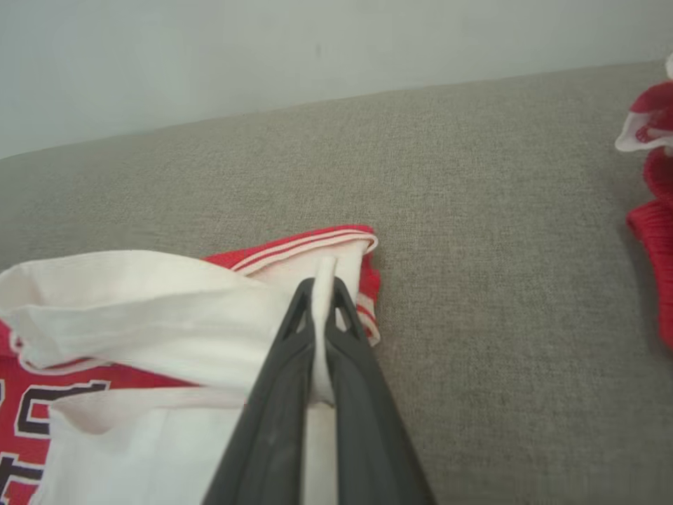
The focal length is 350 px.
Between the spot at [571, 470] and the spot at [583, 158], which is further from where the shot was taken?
spot at [583, 158]
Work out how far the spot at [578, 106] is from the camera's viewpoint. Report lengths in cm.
21.5
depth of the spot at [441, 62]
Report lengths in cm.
41.6
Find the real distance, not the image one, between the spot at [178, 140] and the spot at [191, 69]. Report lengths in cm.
25.2
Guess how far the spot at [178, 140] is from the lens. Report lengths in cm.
29.5
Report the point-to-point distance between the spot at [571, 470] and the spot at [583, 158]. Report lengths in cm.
15.5
